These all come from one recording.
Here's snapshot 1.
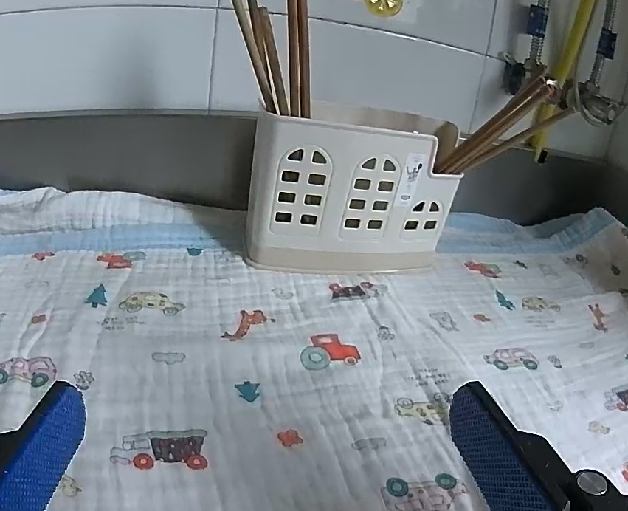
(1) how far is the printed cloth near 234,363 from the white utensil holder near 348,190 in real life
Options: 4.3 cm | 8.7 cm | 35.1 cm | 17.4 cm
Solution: 17.4 cm
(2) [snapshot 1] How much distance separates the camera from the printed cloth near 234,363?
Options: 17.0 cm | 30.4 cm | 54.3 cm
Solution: 30.4 cm
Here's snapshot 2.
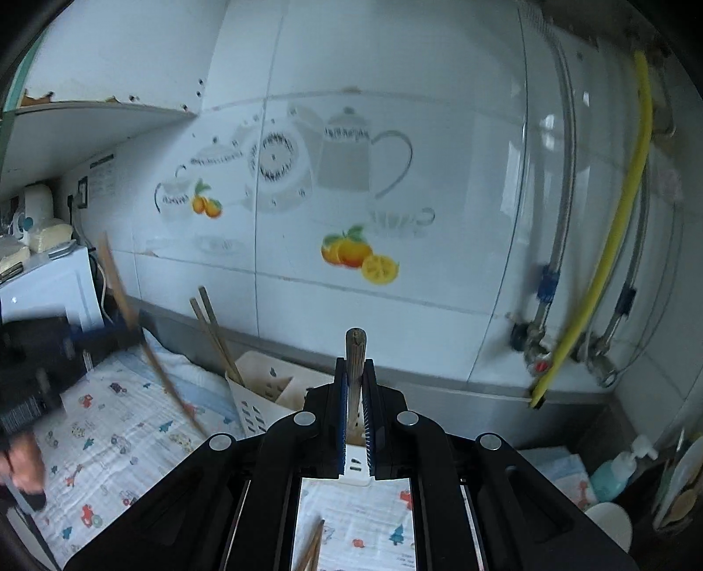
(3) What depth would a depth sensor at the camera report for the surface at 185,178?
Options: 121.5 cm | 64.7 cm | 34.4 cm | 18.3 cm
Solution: 34.4 cm
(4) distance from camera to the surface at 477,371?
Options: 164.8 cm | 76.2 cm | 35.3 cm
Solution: 35.3 cm
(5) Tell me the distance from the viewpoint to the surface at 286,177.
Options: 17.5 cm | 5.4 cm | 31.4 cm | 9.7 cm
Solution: 31.4 cm
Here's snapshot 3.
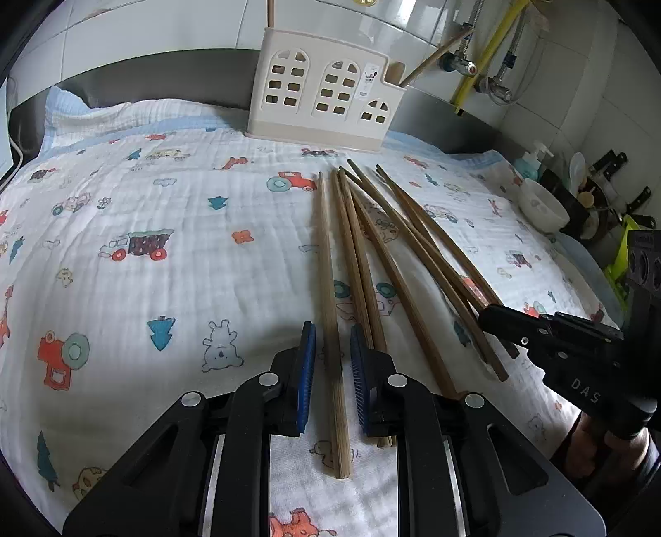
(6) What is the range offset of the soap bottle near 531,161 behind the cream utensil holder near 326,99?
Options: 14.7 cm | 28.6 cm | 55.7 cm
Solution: 14.7 cm
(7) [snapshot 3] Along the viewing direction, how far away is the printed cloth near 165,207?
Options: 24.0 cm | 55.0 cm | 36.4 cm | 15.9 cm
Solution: 15.9 cm
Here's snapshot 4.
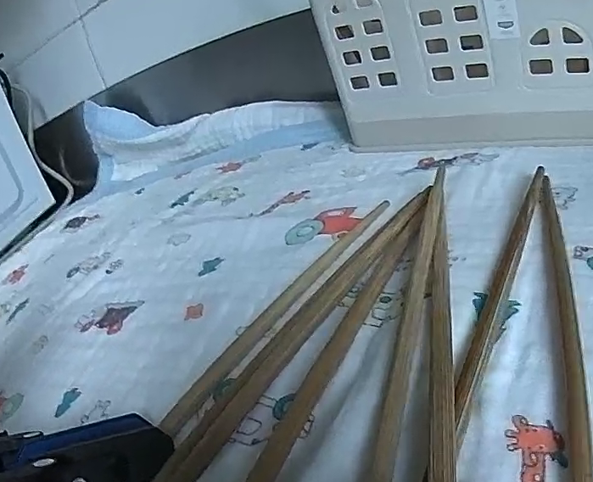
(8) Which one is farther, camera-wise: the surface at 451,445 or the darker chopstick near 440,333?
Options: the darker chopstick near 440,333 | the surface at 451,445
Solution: the darker chopstick near 440,333
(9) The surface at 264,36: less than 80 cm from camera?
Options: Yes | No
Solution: Yes
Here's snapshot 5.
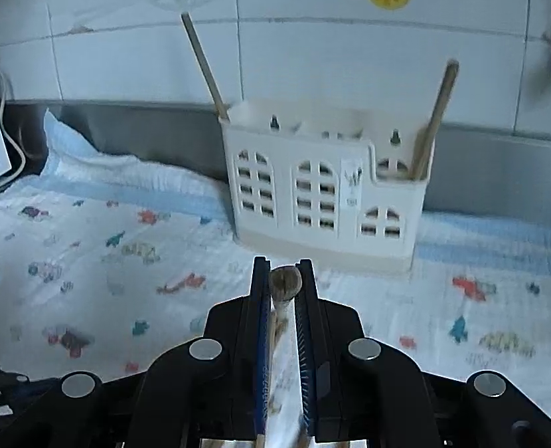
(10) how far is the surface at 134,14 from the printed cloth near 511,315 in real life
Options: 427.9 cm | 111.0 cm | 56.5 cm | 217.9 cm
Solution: 56.5 cm
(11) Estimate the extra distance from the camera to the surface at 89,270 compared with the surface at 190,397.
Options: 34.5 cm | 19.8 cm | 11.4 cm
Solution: 34.5 cm
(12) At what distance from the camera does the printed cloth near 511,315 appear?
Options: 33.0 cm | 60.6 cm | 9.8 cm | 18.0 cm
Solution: 33.0 cm
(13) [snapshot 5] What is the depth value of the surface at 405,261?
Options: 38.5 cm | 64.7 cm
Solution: 38.5 cm
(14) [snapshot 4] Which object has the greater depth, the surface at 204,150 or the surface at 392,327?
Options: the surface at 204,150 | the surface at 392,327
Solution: the surface at 204,150
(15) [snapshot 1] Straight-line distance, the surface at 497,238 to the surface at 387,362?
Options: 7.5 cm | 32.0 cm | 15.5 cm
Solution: 32.0 cm
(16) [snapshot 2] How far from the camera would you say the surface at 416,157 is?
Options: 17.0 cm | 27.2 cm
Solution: 27.2 cm
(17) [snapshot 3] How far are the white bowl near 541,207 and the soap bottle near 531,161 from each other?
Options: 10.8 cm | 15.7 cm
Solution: 15.7 cm
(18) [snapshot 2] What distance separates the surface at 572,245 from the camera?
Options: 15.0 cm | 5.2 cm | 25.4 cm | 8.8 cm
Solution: 25.4 cm
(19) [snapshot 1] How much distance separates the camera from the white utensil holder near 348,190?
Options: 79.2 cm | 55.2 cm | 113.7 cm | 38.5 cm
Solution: 38.5 cm
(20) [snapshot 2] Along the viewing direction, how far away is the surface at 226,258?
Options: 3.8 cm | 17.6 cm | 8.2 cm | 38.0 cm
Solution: 38.0 cm
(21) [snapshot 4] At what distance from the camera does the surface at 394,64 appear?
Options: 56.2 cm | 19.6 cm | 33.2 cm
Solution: 33.2 cm
